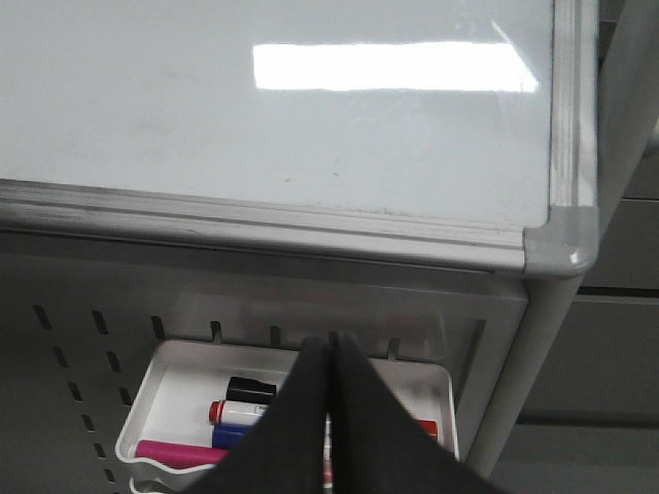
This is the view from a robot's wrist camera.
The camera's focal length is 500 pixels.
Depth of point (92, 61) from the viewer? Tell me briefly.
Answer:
Point (92, 61) is at a depth of 0.279 metres.
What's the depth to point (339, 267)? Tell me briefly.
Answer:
Along the camera's viewing axis, point (339, 267) is 0.323 metres out.
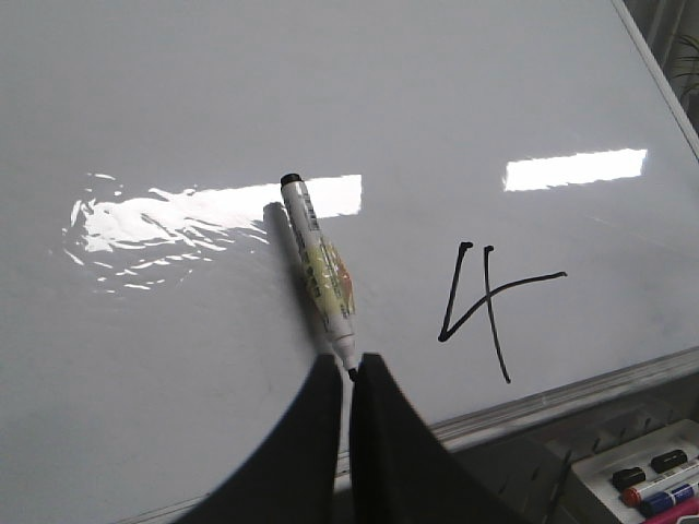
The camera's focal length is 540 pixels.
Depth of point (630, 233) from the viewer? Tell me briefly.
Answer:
Point (630, 233) is at a depth of 0.464 metres.
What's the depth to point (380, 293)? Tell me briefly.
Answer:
Along the camera's viewing axis, point (380, 293) is 0.341 metres out.
